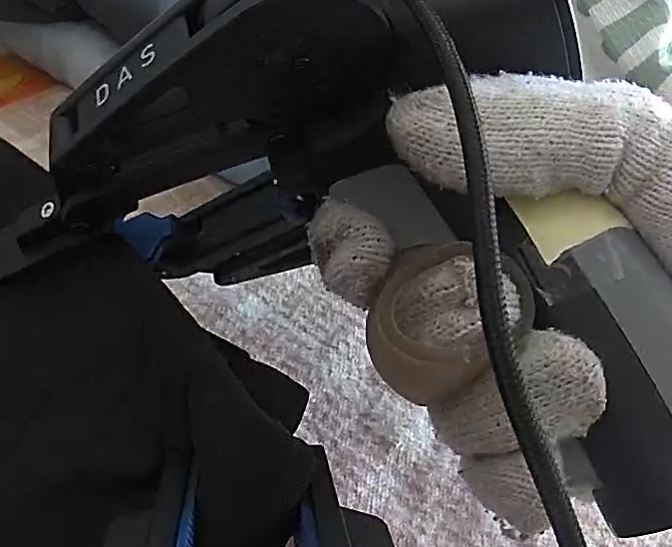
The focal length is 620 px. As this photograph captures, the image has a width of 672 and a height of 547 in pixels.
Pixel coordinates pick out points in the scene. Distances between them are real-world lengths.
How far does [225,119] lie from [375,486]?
0.122 metres

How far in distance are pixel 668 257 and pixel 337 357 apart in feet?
0.448

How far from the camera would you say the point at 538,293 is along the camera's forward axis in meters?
0.114

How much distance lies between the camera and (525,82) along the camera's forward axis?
0.111 metres

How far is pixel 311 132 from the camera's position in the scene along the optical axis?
0.140 m

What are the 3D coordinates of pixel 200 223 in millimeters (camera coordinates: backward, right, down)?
(-198, -44, -17)

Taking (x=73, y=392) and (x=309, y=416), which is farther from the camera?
(x=309, y=416)

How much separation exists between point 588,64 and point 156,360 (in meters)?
0.520

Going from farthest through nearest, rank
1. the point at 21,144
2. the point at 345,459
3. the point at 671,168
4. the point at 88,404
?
1. the point at 21,144
2. the point at 345,459
3. the point at 88,404
4. the point at 671,168

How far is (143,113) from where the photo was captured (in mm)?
123

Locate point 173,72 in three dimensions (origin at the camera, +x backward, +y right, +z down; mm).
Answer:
(-114, -31, -40)

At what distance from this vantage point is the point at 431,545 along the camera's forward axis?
17.6 cm

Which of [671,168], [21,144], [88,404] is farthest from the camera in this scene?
[21,144]

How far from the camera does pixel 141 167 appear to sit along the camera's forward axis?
0.141 metres

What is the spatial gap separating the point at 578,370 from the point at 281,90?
8.2 cm

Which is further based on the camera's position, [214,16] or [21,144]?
[21,144]

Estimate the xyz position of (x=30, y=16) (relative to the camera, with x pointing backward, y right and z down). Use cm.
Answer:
(-30.6, -17.4, -15.5)

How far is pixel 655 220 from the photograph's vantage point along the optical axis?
10.8cm

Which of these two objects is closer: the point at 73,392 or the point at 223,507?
the point at 223,507

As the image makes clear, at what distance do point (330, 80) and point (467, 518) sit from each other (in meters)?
0.140

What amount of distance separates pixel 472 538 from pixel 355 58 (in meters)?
0.146

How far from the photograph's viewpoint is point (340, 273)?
129 mm

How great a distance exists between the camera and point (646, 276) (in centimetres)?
10.9
